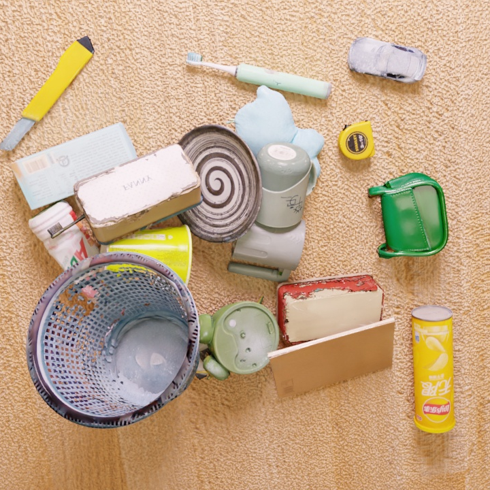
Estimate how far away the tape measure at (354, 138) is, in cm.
98.5
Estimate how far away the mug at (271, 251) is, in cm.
99.5
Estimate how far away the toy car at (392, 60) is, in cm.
95.6
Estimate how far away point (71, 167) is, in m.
0.91
